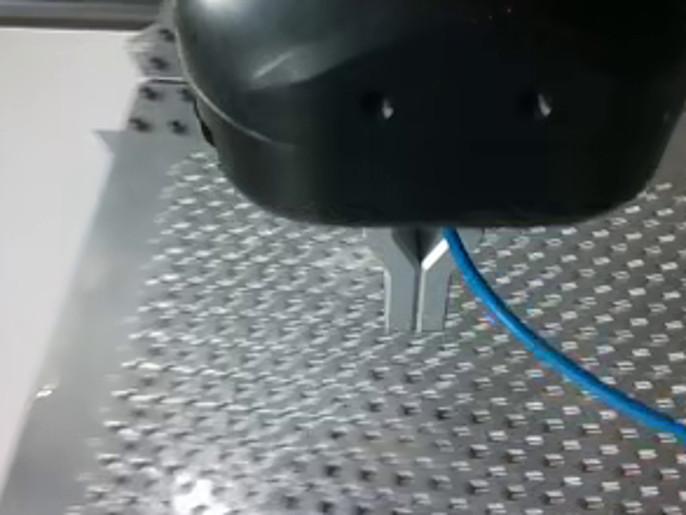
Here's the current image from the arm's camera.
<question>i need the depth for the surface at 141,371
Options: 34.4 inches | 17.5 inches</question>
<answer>17.5 inches</answer>
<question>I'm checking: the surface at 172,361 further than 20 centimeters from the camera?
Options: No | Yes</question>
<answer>Yes</answer>
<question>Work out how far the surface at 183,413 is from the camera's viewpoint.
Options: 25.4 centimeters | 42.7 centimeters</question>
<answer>42.7 centimeters</answer>
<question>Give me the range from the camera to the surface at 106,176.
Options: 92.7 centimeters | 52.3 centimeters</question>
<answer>52.3 centimeters</answer>
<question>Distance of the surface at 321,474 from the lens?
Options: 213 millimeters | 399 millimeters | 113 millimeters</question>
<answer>399 millimeters</answer>
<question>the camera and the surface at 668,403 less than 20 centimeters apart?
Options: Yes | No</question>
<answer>No</answer>
